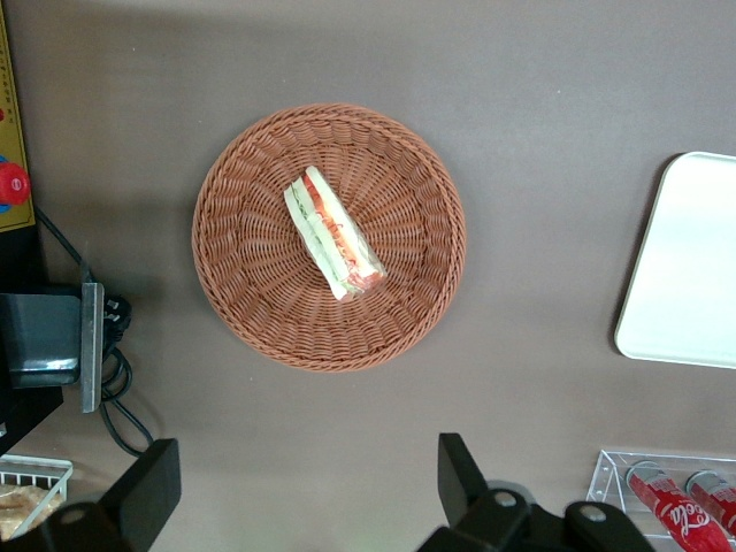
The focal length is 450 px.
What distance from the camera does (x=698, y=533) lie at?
55.2 cm

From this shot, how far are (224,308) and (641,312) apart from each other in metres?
0.519

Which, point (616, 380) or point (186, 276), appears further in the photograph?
point (616, 380)

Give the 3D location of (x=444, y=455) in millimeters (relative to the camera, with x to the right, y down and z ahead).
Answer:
(23, 56, 143)

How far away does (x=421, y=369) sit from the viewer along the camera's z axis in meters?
0.587

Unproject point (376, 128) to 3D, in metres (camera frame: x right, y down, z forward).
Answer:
(0.005, -0.153, 0.445)

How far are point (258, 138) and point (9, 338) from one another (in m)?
0.326

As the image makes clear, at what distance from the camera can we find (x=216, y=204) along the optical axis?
47.3 centimetres

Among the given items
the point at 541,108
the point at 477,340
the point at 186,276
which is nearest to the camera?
the point at 541,108

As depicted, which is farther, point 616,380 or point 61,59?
point 616,380

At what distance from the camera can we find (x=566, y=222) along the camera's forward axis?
1.771ft

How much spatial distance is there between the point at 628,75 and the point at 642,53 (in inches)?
0.99

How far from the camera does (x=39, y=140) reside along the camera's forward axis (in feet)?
1.604

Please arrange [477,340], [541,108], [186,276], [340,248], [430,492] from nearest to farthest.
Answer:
[340,248]
[541,108]
[186,276]
[477,340]
[430,492]

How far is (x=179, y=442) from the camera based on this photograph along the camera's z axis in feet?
1.977

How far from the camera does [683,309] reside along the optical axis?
0.577 metres

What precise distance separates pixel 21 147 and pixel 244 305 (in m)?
0.286

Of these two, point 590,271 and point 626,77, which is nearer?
point 626,77

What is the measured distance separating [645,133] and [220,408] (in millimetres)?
625

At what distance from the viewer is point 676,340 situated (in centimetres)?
58.9

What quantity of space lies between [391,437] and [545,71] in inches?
19.40

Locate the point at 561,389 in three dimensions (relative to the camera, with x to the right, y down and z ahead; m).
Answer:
(0.260, 0.146, 0.605)

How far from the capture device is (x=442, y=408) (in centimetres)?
60.5
